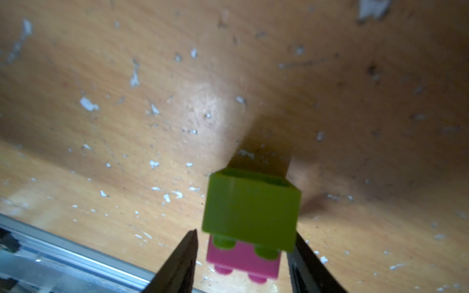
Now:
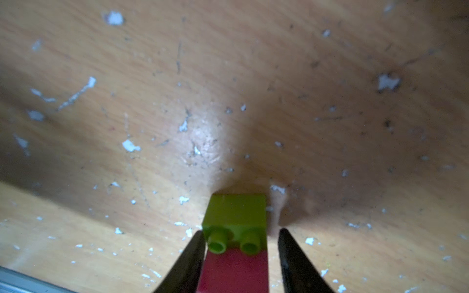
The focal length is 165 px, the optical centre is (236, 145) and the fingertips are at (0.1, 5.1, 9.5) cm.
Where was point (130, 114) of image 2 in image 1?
[77, 66]
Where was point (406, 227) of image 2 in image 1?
[394, 201]
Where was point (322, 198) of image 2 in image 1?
[297, 166]
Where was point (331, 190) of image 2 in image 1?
[305, 156]
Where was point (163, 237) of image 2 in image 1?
[145, 201]
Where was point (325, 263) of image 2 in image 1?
[304, 234]
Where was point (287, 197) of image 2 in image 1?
[258, 164]
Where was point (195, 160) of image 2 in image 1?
[155, 120]
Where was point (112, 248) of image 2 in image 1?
[103, 210]
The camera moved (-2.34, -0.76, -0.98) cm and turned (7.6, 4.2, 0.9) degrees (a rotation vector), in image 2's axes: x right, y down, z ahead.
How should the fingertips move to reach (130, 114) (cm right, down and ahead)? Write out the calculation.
Same point in image 1: (77, 66)
Lens distortion: small
With the camera's turn undone = (77, 66) rotated by (-7.6, -4.2, -0.9) degrees = (60, 89)
Parallax in x = 60 − 130 = -70 px
Pixels from centre = 60 − 236 = -176 px
Depth = (focal length × move right − pixels from centre × move ahead) ÷ parallax = (165 × (-2.34) − (-176) × (-0.98)) ÷ (-70) = (-386.1 − 172.48) ÷ (-70) = -558.58 ÷ (-70) = 8.0 cm
Right of the camera = (x − centre x) × depth ÷ focal length = (130 − 236) × 8.0 ÷ 165 = -5.1 cm
Down from the camera = (y − centre y) × depth ÷ focal length = (114 − 145) × 8.0 ÷ 165 = -1.5 cm
From the fingertips = (right, down, depth) − fingertips = (-5.1, -1.5, 8.0) − (0.1, 5.1, 9.5) = (-5.2, -6.6, -1.5) cm
Between the fingers? no
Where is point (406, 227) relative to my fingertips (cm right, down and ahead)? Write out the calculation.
Same point in image 1: (394, 201)
Lens distortion: small
With the camera's turn undone = (394, 201) rotated by (-7.6, -4.2, -0.9) degrees = (381, 220)
Parallax in x = 381 − 406 = -25 px
Pixels from centre = 381 − 236 = 145 px
Depth = (focal length × move right − pixels from centre × move ahead) ÷ parallax = (165 × (-2.34) − 145 × (-0.98)) ÷ (-25) = (-386.1 − (-142.1)) ÷ (-25) = -244 ÷ (-25) = 9.8 cm
Right of the camera ≈ 10.1 cm
Down from the camera ≈ 4.6 cm
From the fingertips = (right, down, depth) − fingertips = (10.1, 4.6, 9.8) − (0.1, 5.1, 9.5) = (10.0, -0.5, 0.3) cm
Between the fingers? no
